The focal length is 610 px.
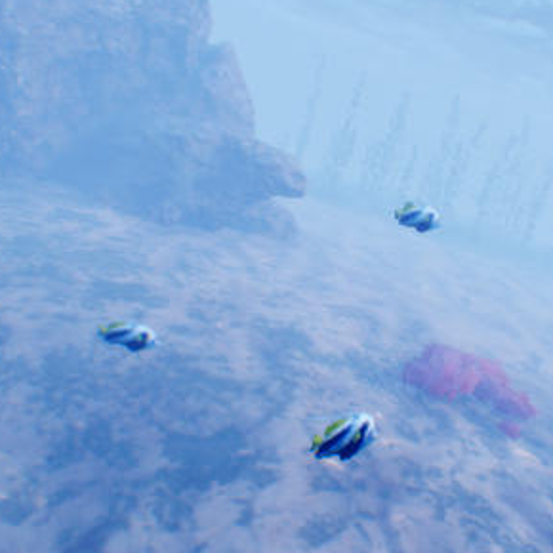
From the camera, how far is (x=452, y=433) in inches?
392

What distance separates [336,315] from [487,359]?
3.72 metres

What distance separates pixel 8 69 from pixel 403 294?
496 inches

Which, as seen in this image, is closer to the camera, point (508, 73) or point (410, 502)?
point (410, 502)

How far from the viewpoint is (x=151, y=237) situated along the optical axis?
17.1m

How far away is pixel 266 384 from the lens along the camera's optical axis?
10.2 meters

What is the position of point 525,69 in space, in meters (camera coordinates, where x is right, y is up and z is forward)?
(19.55, 16.22, 44.07)

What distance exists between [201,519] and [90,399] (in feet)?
8.89

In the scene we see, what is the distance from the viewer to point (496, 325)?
17575 mm

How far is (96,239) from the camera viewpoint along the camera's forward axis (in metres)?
15.6

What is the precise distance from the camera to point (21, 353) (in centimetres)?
984

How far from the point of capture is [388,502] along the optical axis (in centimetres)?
781

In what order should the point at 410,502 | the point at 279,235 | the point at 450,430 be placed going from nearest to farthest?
the point at 410,502 < the point at 450,430 < the point at 279,235

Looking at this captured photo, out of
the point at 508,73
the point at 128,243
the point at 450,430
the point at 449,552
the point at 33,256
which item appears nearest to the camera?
the point at 449,552

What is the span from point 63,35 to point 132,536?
15.9 meters

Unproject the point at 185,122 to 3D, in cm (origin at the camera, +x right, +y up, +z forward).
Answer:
(-263, 486, 1958)

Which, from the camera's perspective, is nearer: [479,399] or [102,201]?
[479,399]

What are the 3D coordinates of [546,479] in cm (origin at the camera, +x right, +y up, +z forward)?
(426, -316, 915)

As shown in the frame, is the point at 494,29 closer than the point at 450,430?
No

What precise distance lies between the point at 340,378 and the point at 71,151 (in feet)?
43.4

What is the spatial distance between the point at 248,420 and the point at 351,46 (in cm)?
6157

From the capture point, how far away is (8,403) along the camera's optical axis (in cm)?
885

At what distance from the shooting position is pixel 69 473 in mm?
7854
